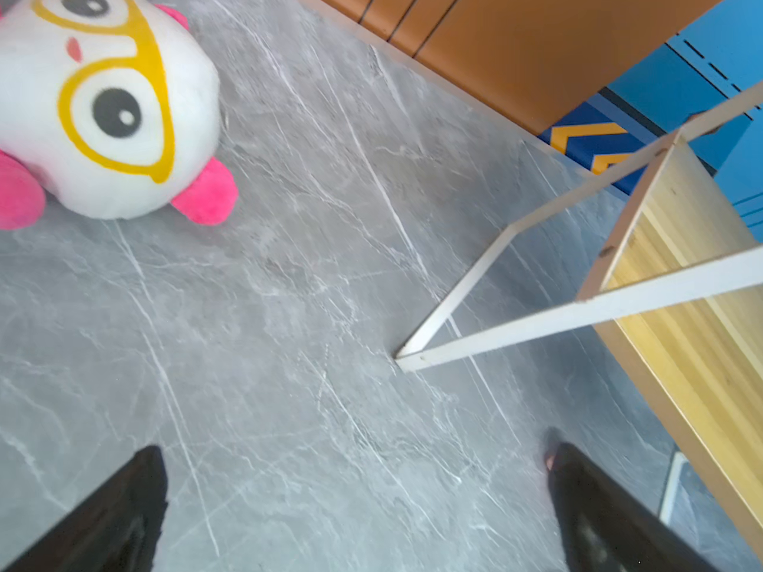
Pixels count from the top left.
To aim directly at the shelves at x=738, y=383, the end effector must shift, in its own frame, down.
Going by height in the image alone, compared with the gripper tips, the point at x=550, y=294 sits higher.
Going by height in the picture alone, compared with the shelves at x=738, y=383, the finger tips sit lower.
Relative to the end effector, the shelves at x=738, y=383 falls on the right.
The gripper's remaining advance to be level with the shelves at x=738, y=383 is 9 cm.
